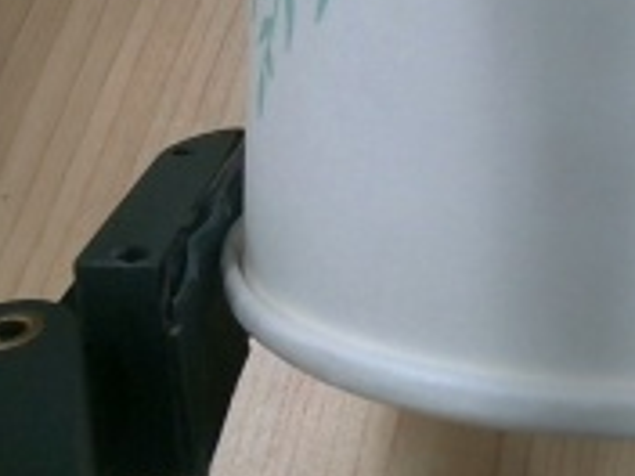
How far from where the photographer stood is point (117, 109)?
0.599ft

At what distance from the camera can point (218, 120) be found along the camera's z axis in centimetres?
17.5

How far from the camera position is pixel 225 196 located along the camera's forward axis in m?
0.087

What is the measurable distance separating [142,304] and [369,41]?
3.2 centimetres

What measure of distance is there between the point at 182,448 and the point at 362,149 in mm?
38

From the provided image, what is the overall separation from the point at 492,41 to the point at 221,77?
0.132 metres

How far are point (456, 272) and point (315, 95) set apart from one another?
17mm

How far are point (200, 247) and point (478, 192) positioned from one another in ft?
0.109

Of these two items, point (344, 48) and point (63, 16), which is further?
point (63, 16)

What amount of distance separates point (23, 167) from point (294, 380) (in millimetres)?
81

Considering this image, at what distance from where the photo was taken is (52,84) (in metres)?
0.190

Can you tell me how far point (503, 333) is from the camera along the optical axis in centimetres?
5.9

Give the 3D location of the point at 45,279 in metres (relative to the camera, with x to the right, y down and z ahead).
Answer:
(-0.056, 0.008, 0.171)

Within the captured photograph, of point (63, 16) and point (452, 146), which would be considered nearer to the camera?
point (452, 146)

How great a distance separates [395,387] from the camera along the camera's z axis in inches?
2.37

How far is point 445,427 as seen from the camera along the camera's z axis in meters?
0.142

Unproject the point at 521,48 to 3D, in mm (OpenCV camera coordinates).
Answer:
(14, -13, 53)

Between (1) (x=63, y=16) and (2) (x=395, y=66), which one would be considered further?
(1) (x=63, y=16)

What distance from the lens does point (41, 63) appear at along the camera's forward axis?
0.193 meters

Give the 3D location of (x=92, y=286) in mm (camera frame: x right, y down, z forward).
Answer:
(-20, 4, 73)

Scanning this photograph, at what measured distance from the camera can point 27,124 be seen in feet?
0.615
